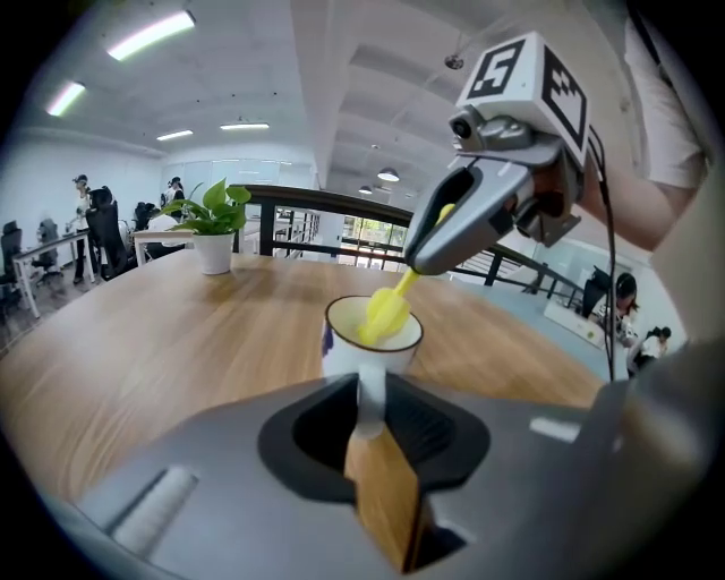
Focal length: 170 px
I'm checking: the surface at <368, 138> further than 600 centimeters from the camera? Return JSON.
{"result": false}
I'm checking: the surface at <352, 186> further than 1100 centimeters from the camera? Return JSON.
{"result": false}
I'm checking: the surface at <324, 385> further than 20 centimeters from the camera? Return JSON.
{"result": false}
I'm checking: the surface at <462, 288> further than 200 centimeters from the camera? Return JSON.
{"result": false}
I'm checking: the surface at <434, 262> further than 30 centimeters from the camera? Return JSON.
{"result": false}
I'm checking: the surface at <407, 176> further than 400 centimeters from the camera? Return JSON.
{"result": true}
